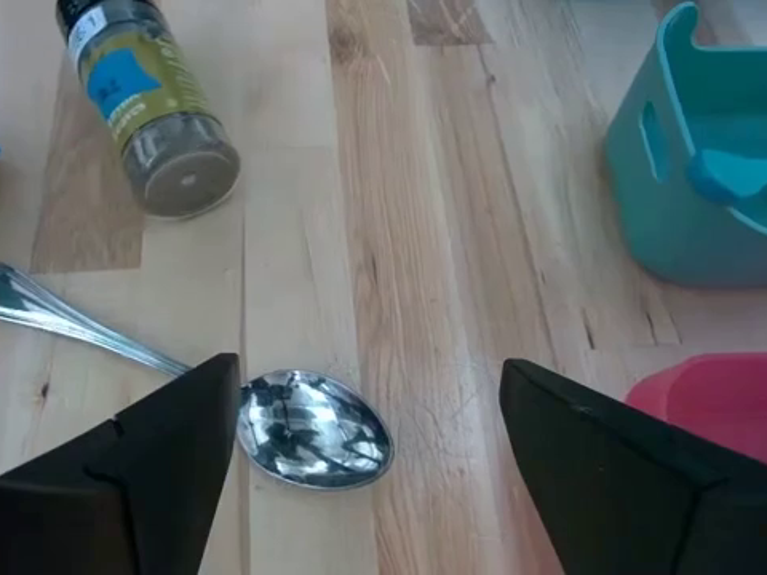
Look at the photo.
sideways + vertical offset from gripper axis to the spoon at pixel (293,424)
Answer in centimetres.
2.2 cm left, 5.1 cm down

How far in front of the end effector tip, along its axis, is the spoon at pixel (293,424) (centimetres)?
5.5 cm

